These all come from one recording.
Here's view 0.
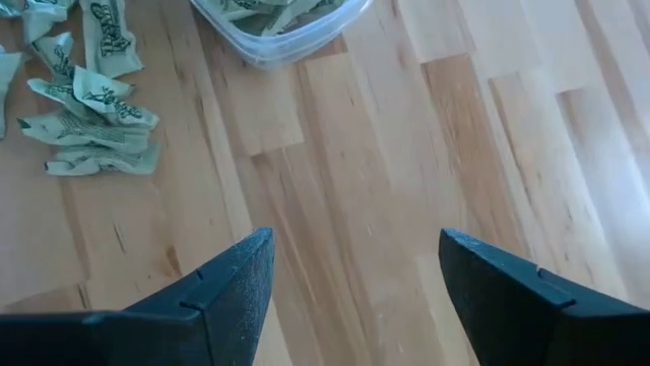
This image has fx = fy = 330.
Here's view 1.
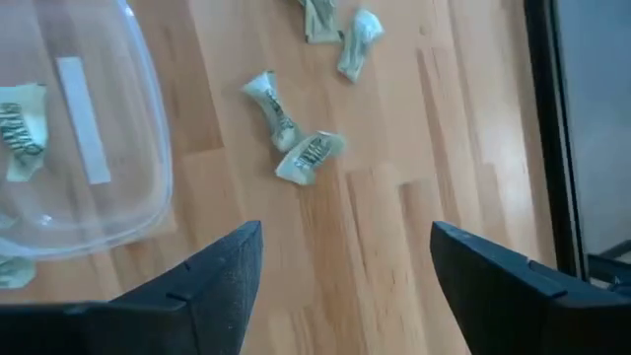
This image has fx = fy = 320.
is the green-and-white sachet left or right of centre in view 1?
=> left
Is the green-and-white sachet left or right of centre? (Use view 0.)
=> left
